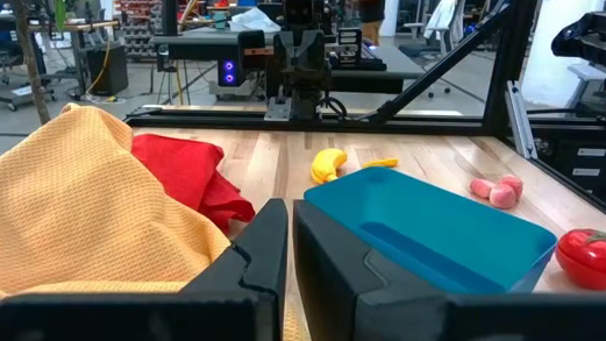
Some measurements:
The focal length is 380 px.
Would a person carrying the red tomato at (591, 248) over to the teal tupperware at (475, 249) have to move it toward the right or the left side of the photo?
left
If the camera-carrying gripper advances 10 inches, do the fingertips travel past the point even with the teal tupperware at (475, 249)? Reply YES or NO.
YES
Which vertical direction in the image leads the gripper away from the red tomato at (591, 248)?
up
